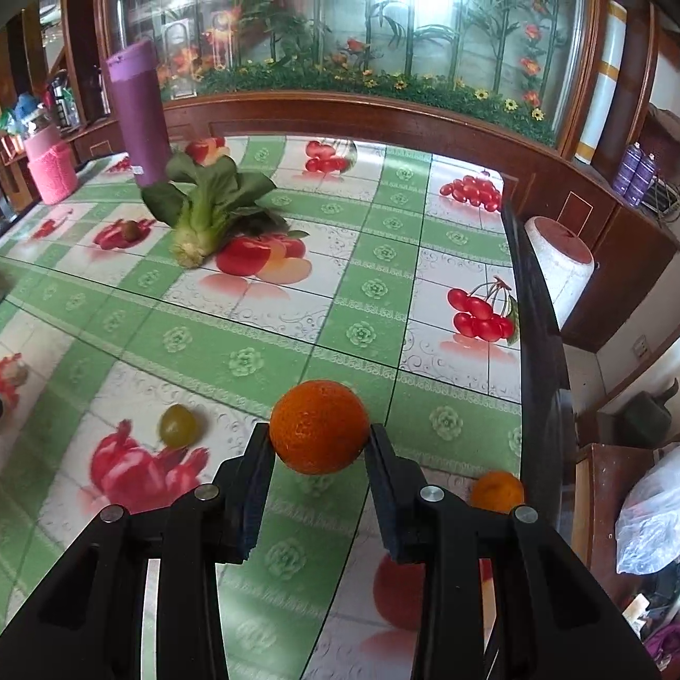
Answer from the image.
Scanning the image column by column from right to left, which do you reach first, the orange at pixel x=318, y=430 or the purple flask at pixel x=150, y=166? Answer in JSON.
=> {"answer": "the orange"}
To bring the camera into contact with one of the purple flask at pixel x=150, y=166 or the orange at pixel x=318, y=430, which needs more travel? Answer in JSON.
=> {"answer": "the purple flask"}
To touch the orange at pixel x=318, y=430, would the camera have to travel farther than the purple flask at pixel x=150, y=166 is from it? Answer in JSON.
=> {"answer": "no"}
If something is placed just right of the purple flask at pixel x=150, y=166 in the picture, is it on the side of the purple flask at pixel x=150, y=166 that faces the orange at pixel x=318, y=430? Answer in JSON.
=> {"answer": "yes"}
